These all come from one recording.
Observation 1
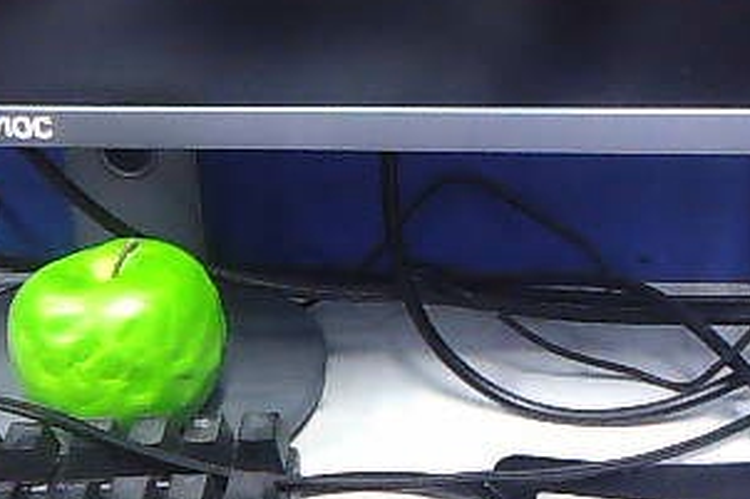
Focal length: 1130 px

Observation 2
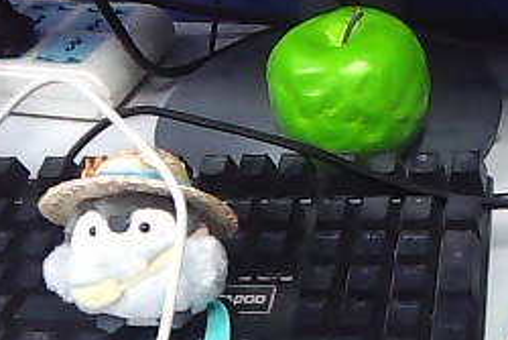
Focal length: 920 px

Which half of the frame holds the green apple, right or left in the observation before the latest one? Left
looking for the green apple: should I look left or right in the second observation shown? Right
